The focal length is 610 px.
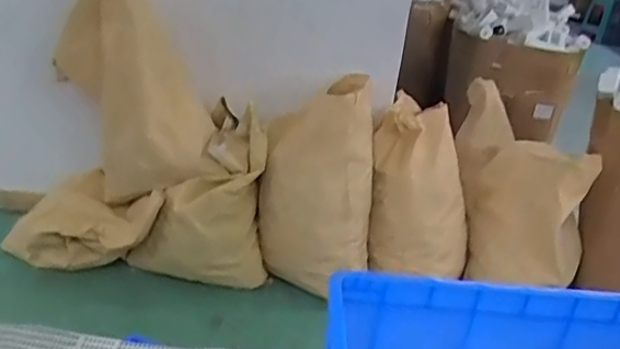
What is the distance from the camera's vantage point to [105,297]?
1844mm

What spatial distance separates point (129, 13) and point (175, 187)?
50.7cm

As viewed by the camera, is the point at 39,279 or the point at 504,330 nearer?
the point at 504,330

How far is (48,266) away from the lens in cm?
187.1

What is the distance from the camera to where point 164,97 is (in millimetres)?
1841

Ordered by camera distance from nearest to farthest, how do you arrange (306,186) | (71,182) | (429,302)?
(429,302) < (306,186) < (71,182)

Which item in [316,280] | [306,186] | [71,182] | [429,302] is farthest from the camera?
[71,182]

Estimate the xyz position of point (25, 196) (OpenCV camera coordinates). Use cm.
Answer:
(-104.5, 8.3, 225.0)

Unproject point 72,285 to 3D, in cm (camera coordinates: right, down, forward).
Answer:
(-71.9, 33.7, 185.5)

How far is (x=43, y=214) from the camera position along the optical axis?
1.950 metres

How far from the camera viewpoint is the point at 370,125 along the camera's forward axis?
1.773 m

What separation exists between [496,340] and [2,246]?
5.375ft

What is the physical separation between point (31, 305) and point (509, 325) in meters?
1.535

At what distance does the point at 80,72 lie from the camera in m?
1.933

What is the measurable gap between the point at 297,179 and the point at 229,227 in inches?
11.16

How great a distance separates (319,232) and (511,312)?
938 millimetres

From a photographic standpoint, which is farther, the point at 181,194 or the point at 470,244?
the point at 470,244

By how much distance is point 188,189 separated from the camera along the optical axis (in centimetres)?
172.1

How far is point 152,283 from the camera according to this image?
185.3 centimetres

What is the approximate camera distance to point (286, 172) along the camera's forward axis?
164.4cm

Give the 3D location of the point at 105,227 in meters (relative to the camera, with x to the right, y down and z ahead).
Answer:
(-0.614, 0.160, 1.839)

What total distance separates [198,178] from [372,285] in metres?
0.996
